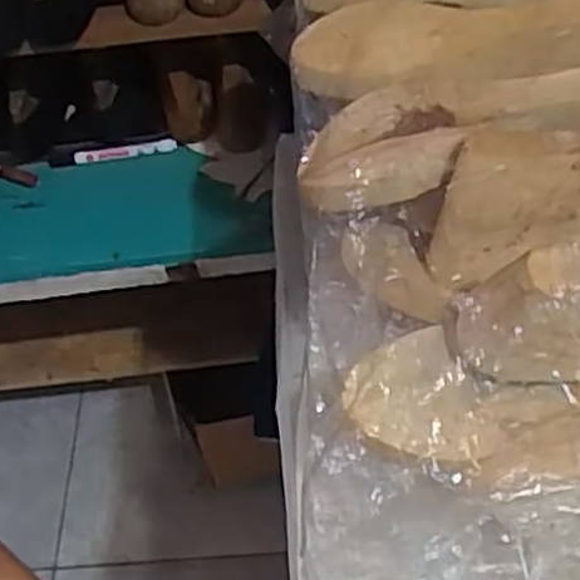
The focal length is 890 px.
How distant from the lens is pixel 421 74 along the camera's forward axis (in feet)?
1.82

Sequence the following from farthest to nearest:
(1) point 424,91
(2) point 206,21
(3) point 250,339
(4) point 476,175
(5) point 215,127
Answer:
(3) point 250,339, (5) point 215,127, (2) point 206,21, (1) point 424,91, (4) point 476,175

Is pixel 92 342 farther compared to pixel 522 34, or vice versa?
pixel 92 342

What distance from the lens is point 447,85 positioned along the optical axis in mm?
547

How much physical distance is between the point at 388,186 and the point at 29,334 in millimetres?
992

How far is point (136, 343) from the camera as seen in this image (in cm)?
138.9

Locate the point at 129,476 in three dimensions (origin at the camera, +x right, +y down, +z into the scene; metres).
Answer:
(-0.258, 0.299, 1.474)

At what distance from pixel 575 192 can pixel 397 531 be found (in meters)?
0.20

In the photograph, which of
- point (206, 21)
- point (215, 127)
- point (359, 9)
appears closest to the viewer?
point (359, 9)

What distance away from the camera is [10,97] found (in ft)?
3.38

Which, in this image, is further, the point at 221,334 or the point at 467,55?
the point at 221,334

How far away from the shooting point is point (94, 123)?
1.09 metres

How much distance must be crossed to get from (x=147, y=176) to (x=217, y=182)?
88 mm

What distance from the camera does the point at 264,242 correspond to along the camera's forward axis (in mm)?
959

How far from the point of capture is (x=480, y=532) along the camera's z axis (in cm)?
43.2

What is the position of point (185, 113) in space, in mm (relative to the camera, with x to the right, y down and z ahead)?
(-124, -208, 1037)

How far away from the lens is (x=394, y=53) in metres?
0.56

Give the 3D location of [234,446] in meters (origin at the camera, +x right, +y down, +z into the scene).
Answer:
(-0.085, 0.237, 1.386)

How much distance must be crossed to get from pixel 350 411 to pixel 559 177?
17.0 centimetres

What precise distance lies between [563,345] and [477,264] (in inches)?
3.62

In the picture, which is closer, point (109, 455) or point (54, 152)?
point (54, 152)

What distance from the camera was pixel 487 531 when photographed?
44.0 cm

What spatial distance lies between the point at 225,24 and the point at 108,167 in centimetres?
26.8
